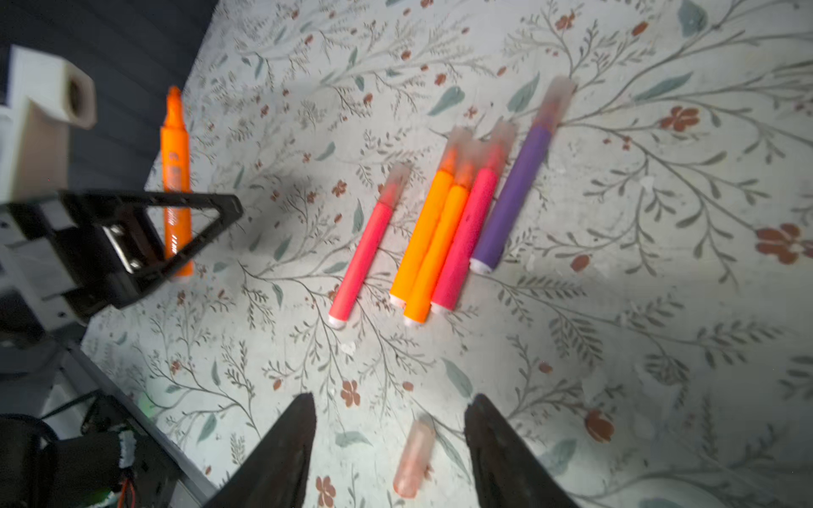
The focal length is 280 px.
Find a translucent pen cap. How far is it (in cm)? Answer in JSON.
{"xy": [563, 87], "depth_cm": 18.7}
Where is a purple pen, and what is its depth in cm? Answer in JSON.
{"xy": [504, 216], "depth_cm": 18.1}
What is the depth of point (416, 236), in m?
0.207
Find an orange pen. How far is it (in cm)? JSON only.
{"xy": [444, 177], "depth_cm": 20.9}
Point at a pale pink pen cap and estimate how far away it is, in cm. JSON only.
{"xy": [416, 456], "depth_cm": 17.1}
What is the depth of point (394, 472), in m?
0.184
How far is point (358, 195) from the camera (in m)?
0.262
